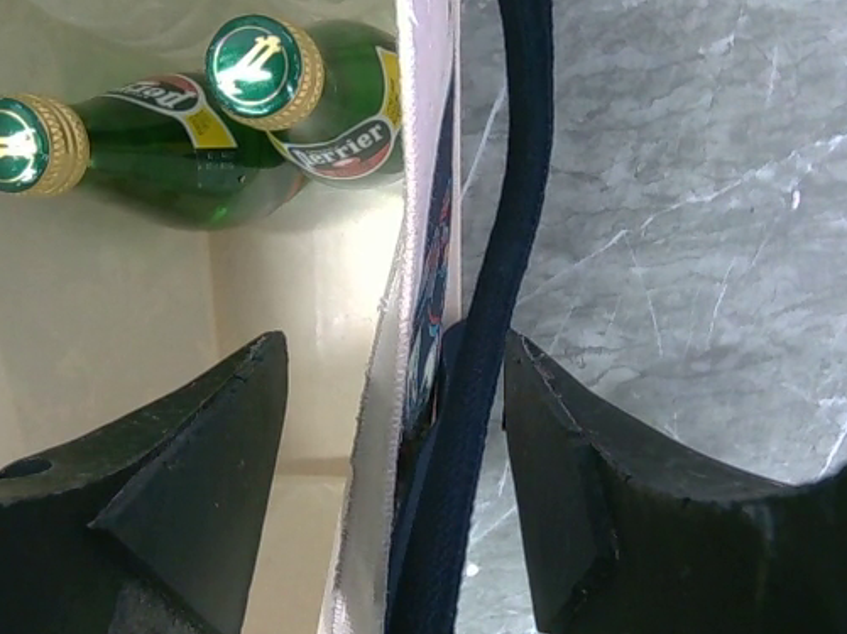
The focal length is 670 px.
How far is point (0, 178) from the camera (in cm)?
17.3
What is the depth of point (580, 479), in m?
0.076
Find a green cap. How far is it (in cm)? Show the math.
Position in the image: (264, 66)
Edge pixels: (207, 54), (319, 91)
Size in pixels = sqrt((319 - 207)^2 + (91 - 54)^2) = 118 px
Physical size ≈ 2.9 cm
Distance from the camera = focal length * physical size / size in pixels = 670 * 2.9 / 118 = 16.5 cm
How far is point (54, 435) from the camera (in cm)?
24.4
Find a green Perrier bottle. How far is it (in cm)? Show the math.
Position in the image: (149, 142)
Edge pixels: (134, 83), (134, 207)
Size in pixels = 207 - 83 = 124 px
Physical size ≈ 4.3 cm
Distance from the camera = focal length * physical size / size in pixels = 670 * 4.3 / 124 = 23.2 cm
